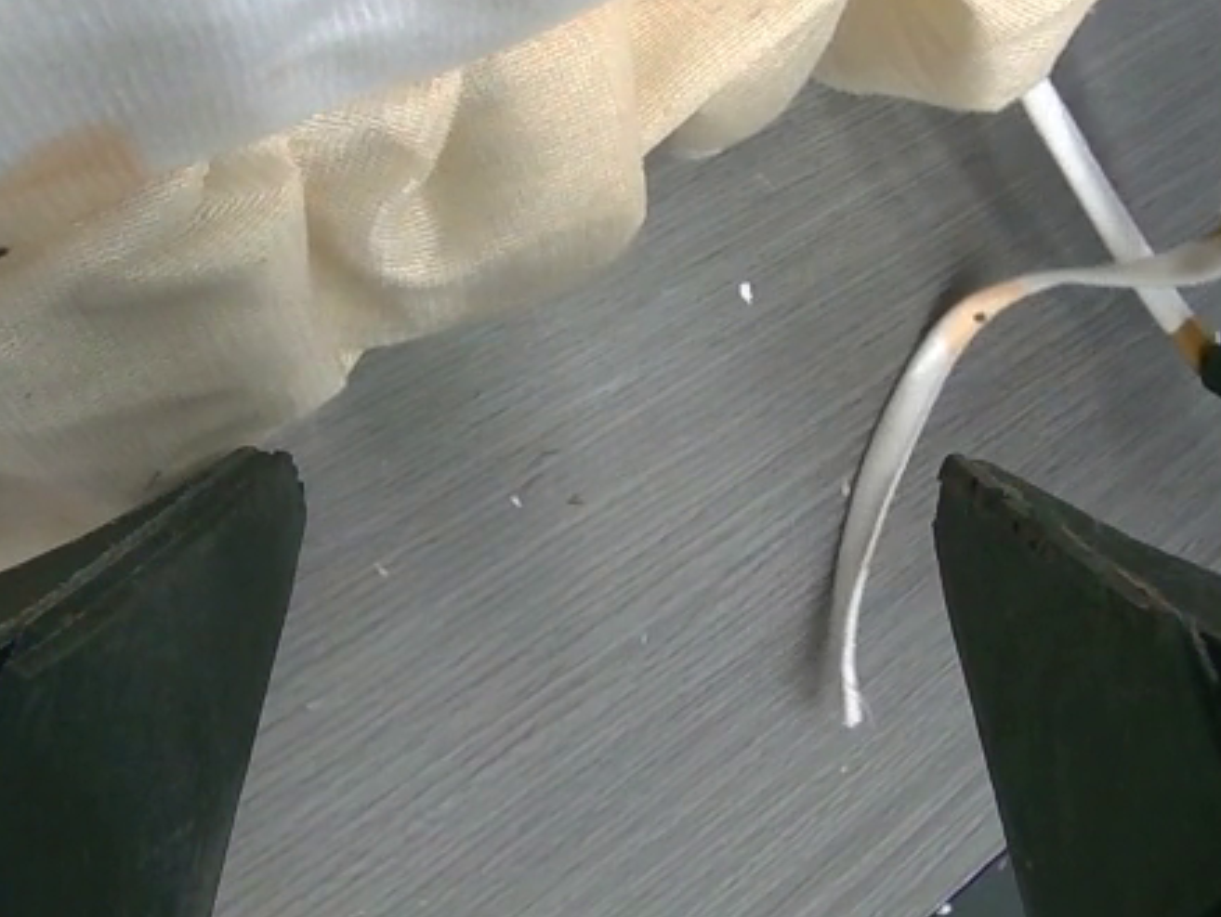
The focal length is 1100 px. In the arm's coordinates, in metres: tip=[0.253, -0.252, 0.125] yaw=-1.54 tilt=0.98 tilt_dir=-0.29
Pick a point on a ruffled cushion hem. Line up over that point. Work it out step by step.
Ruffled cushion hem: pixel (584, 93)
Going straight down, the gripper lands at: (413, 444)
Gap right in the image ≈ -0.014 m (measured in the arm's xy plane; from this camera angle, the point appears right of the landing spot)
Gap up in the image ≈ 0.046 m
Image right, in the arm's axes = (cos(yaw), sin(yaw)) = (cos(-1.54), sin(-1.54)) = (0.031, -1.000)
Image up, in the arm's axes = (-sin(yaw), cos(yaw)) = (1.000, 0.031)
Move = gap right × image right + gap up × image up = -0.014 × (0.031, -1.000) + 0.046 × (1.000, 0.031) = (0.046, 0.015) m
Goal = tip + move = (0.253, -0.252) + (0.046, 0.015) = (0.299, -0.237) m
Distance to move = √(0.046² + 0.015²) = 0.048 m
Lined up before the move (within 0.02 m)? 0.048 ≥ 0.02, so no
